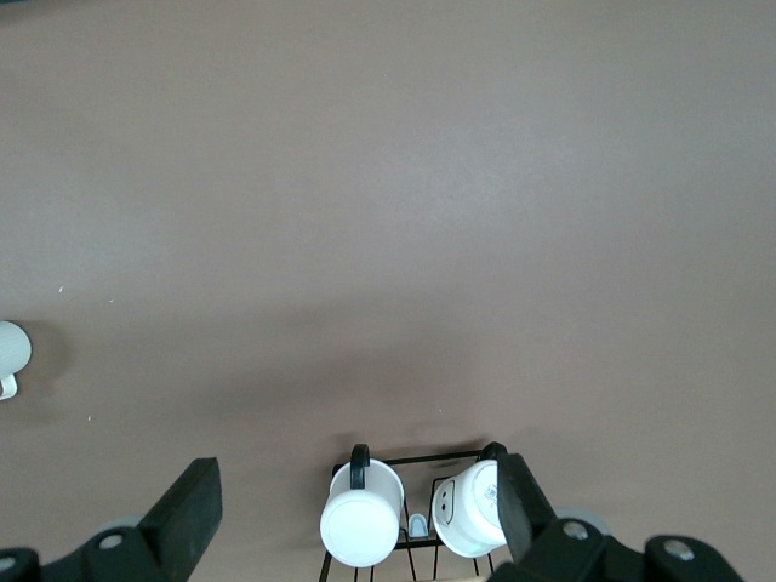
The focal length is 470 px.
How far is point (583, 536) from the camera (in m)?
0.10
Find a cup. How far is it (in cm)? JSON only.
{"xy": [15, 342], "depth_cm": 63.2}
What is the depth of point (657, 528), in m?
0.66
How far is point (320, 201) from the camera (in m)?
0.61
